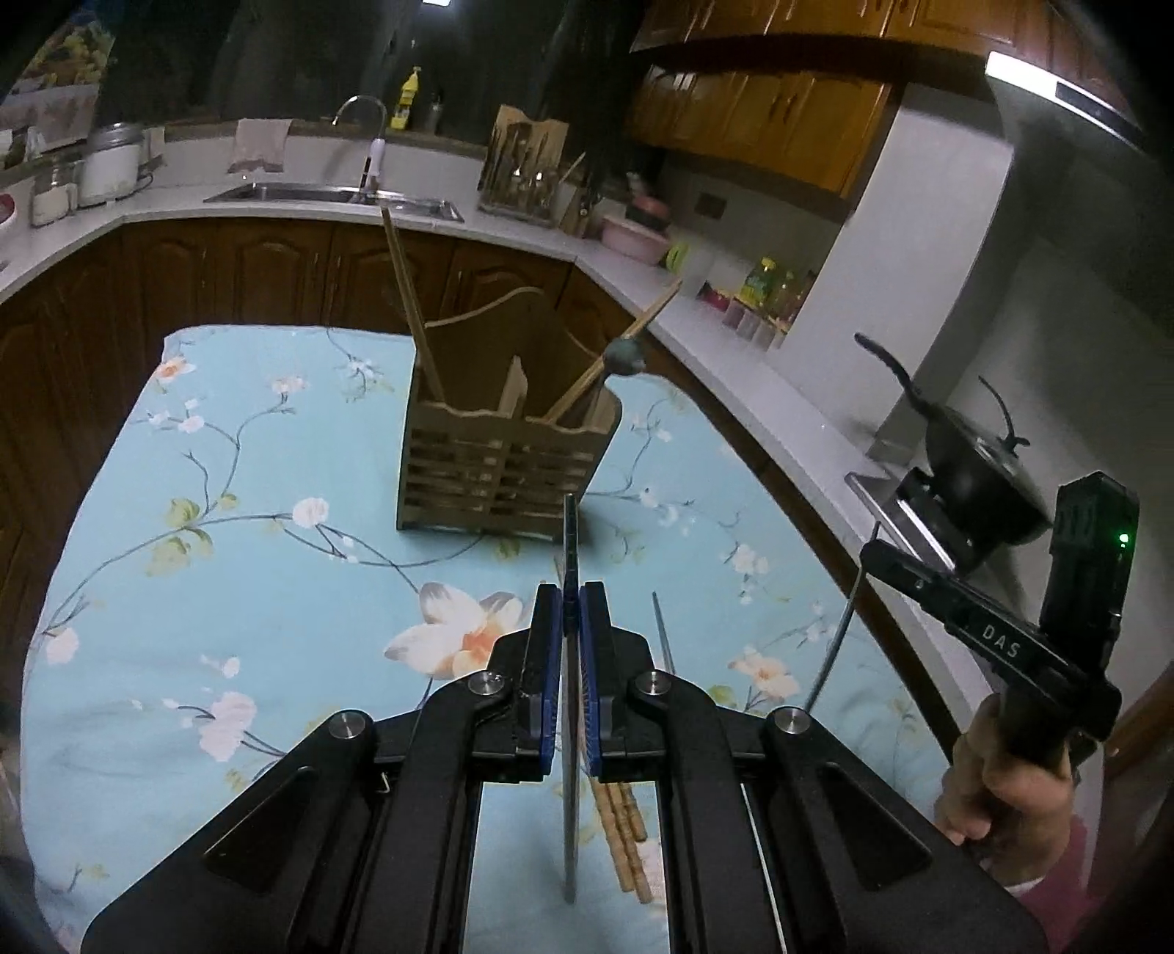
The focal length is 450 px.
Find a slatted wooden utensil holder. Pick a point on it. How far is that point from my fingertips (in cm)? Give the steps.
Where the fingertips would meet: pixel (563, 599), depth ~ 13.1 cm
Slatted wooden utensil holder: pixel (483, 461), depth ~ 31.4 cm
Ahead = object depth - fingertip depth = 31.4 - 13.1 = 18.3 cm
Right of the fingertips ~ -5.7 cm
Down from the fingertips ~ -4.8 cm
Distance = sqrt(ahead**2 + right**2 + down**2) = sqrt(18.3**2 + (-5.7)**2 + (-4.8)**2) = 19.8 cm
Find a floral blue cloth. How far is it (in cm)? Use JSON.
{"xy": [238, 591], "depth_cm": 23.9}
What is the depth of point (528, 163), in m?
1.299
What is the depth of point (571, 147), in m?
1.535
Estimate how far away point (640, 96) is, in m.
1.368
